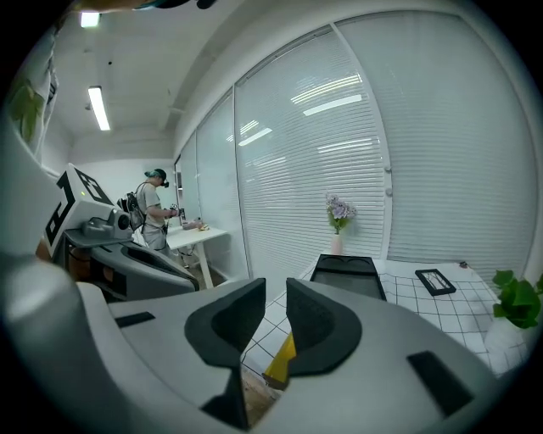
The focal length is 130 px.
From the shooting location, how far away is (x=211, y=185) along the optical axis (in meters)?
1.534

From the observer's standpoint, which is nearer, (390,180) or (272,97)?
(390,180)

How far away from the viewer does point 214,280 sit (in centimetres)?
162.8

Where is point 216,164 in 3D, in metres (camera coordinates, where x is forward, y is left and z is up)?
(1.385, 0.668, 0.627)

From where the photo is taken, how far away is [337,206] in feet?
1.697

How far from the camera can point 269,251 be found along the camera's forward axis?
104.7 centimetres

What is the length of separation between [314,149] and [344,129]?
0.656ft

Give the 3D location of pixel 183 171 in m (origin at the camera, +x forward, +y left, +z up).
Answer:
(2.380, 1.951, 0.987)

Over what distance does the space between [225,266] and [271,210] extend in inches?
47.36

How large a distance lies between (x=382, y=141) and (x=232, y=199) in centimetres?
124.2

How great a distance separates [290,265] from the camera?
36.22 inches

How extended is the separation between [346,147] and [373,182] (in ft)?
0.753

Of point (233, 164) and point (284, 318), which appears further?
point (233, 164)

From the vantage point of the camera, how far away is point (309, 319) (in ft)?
0.228

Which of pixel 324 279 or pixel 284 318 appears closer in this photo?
pixel 284 318

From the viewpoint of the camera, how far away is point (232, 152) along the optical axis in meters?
1.148

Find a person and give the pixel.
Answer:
(153, 213)

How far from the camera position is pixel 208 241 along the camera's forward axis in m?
1.891
